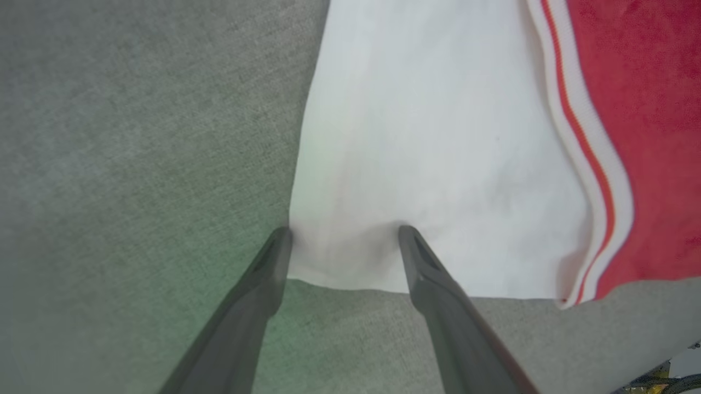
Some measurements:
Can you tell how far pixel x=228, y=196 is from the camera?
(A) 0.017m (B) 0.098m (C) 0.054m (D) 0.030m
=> (B) 0.098m
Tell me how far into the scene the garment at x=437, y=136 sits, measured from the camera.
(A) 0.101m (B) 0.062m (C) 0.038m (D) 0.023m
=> (A) 0.101m
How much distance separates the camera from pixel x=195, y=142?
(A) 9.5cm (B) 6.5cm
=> (A) 9.5cm
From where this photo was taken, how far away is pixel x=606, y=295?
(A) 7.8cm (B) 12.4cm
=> (B) 12.4cm
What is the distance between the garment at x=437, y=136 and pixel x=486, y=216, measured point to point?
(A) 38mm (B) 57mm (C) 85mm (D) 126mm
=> (A) 38mm
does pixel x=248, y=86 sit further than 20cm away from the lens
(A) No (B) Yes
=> (A) No
